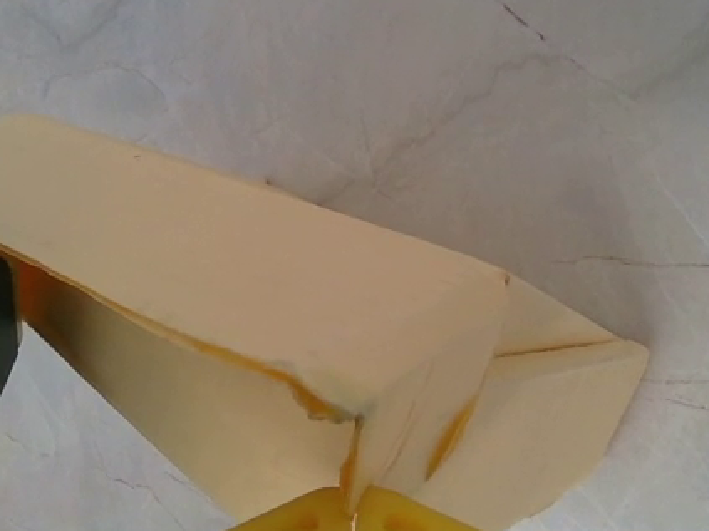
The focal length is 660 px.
- distance from camera to point [592, 268]: 0.18m.
- distance camera to point [312, 69]: 0.24m.
- camera-to-point [76, 402] distance: 0.34m.
- estimated depth of point [7, 22]: 0.37m.
- point [181, 91] camera range: 0.28m.
